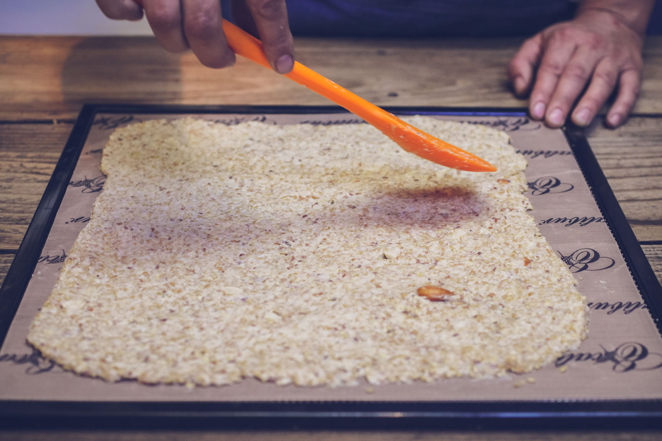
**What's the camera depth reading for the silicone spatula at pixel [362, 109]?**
Estimated at 43.6cm.

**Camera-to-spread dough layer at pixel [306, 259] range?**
The spread dough layer at pixel [306, 259] sits about 44.0cm away.

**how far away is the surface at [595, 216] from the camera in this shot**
Roughly 47.5cm.

